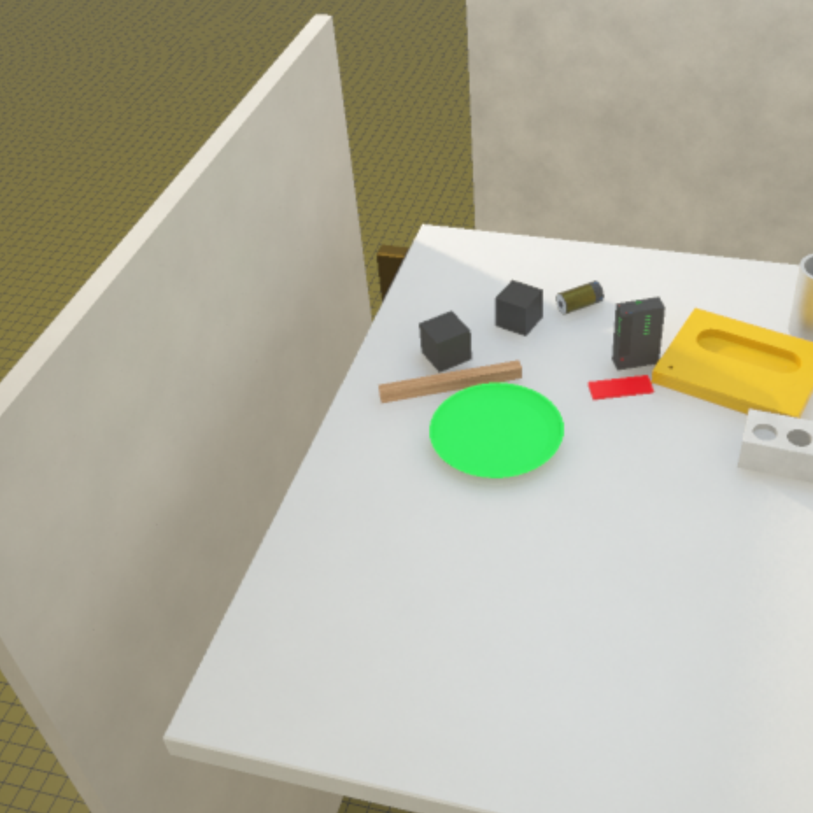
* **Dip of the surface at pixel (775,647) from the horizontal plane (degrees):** 0°
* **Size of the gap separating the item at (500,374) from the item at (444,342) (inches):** 0.7 inches
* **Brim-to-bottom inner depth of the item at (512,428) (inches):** 0.3 inches
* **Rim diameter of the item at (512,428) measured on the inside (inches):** 5.1 inches
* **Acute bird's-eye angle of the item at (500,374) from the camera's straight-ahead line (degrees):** 84°
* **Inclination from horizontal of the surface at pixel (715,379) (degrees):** 1°
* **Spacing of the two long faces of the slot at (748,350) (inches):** 1.5 inches
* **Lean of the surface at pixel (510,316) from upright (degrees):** 0°
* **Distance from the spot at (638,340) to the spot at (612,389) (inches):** 2.3 inches
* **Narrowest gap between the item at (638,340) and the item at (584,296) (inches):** 3.4 inches
